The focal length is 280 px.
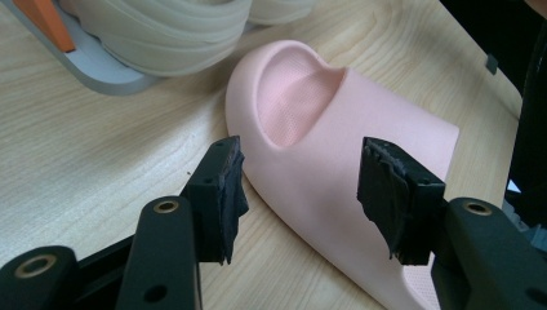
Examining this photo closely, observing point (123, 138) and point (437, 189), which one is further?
point (123, 138)

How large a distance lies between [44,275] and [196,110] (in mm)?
142

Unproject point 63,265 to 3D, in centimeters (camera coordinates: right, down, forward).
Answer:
(-4.1, 2.2, 5.5)

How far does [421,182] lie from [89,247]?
0.14 metres

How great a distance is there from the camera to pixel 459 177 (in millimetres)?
289

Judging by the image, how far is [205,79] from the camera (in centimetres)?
19.6

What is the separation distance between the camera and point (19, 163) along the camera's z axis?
0.13 meters

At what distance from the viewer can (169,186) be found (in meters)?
0.16

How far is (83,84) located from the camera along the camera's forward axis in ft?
0.52

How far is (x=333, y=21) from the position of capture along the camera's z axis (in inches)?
11.62

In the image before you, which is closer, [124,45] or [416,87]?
[124,45]

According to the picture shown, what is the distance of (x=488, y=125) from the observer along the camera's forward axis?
0.36 metres

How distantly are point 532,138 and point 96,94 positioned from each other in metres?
0.53

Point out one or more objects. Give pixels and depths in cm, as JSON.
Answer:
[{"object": "beige slipper", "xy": [168, 29], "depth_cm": 13.7}]

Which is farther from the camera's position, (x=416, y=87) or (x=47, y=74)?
(x=416, y=87)

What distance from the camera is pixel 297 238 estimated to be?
181 millimetres

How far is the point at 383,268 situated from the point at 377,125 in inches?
3.20

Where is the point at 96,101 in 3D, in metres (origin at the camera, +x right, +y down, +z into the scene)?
(-0.101, -0.031, 0.158)
